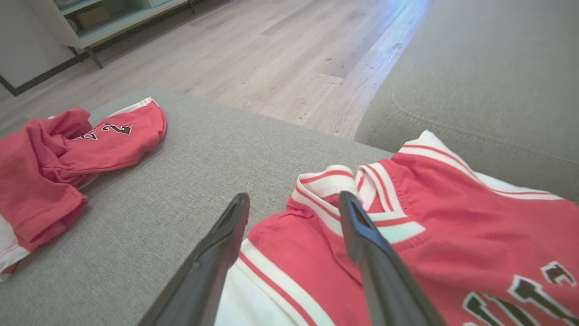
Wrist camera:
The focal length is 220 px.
- Say the depth of the point at (252, 59). Use m. Just the number.
= 1.22
- Camera distance of the point at (68, 50) in m? Just the number.
= 1.43
- Between the point at (74, 37) and the point at (252, 59), what's the distance in m? Just the number.
= 1.07
